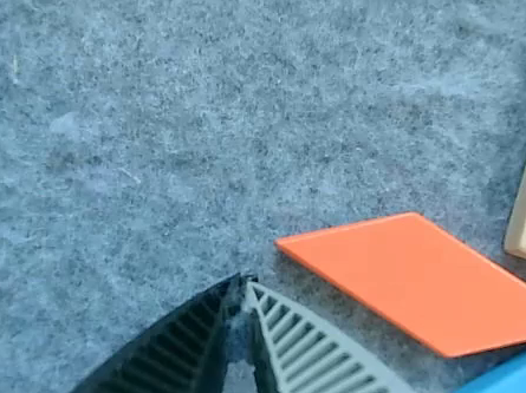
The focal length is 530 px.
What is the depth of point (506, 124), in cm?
13.6
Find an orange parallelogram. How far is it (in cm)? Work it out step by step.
Position in the image: (406, 268)
Endpoints: (402, 328), (458, 241)
Apparent size = √((458 − 402)² + (328 − 241)²) = 103 px
Physical size ≈ 2.4 cm
Distance from the camera = focal length × physical size ÷ apparent size = 530 × 2.4 ÷ 103 = 12.3 cm
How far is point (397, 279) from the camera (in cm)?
12.4
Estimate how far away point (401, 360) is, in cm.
13.1
